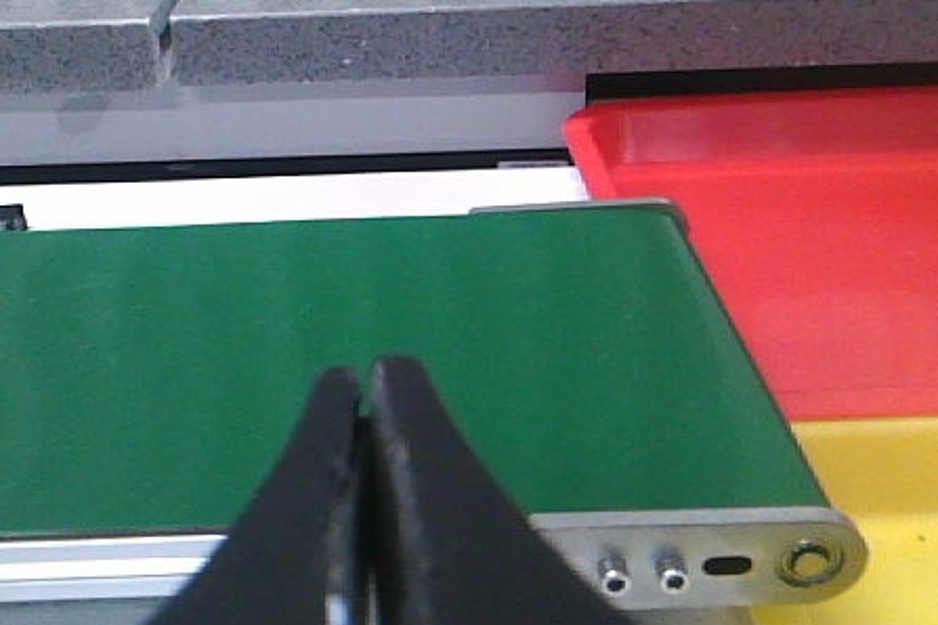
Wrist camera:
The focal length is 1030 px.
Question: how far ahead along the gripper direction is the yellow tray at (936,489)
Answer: Around 0.178 metres forward.

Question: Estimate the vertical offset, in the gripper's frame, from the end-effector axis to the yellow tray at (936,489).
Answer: Move 0.143 metres down.

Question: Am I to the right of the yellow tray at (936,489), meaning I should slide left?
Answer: No.

